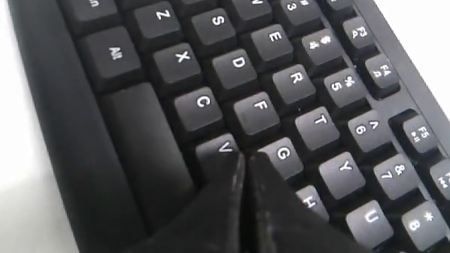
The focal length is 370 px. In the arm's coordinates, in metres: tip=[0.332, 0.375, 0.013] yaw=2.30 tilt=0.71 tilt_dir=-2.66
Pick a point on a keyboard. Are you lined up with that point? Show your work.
Keyboard: pixel (179, 49)
Spot straight below the gripper: (240, 199)
Error right in the image ≈ -0.024 m
Error up in the image ≈ 0.054 m
Image right, in the arm's axes = (cos(yaw), sin(yaw)) = (cos(2.30), sin(2.30)) = (-0.666, 0.746)
Image up, in the arm's axes = (-sin(yaw), cos(yaw)) = (-0.746, -0.666)
Move = error right * image right + error up * image up = -0.024 * (-0.666, 0.746) + 0.054 * (-0.746, -0.666) = (-0.024, -0.054) m
New position = tip + move = (0.332, 0.375) + (-0.024, -0.054) = (0.308, 0.321) m
Distance to move = sqrt((-0.024)^2 + (-0.054)^2) = 0.059 m
Lined up (within 0.02 m)? 0.059 >= 0.02, so no
